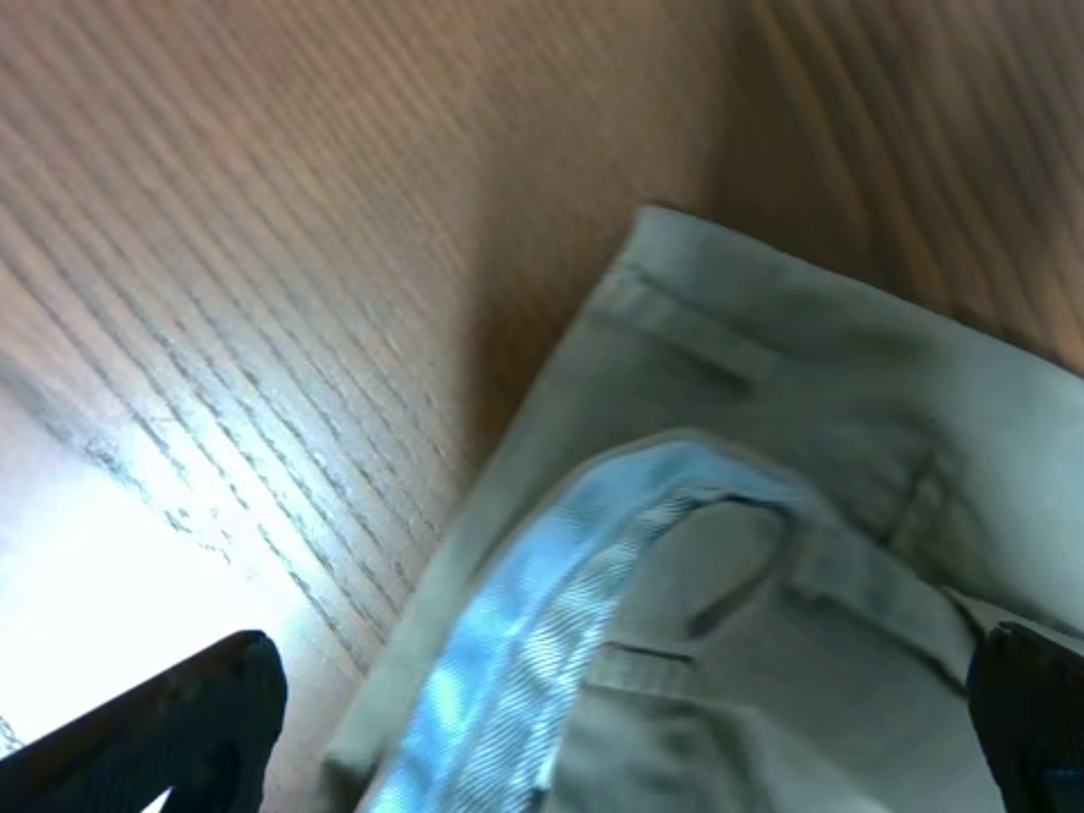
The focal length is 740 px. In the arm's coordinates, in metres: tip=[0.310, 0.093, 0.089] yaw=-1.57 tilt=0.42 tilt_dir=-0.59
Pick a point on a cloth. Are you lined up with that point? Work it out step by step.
Cloth: pixel (1012, 497)
Where the gripper would land: (529, 494)
Gap right in the image ≈ 0.150 m
Gap up in the image ≈ -0.007 m
Image right, in the arm's axes = (cos(yaw), sin(yaw)) = (cos(-1.57), sin(-1.57)) = (0.001, -1.000)
Image up, in the arm's axes = (-sin(yaw), cos(yaw)) = (1.000, 0.001)
Move = gap right × image right + gap up × image up = 0.150 × (0.001, -1.000) + (-0.007) × (1.000, 0.001) = (-0.007, -0.150) m
New position = tip + move = (0.310, 0.093) + (-0.007, -0.150) = (0.303, -0.057) m
Length of the move = √((-0.007)² + (-0.150)²) = 0.150 m
Lined up (within 0.02 m)? 0.150 ≥ 0.02, so no
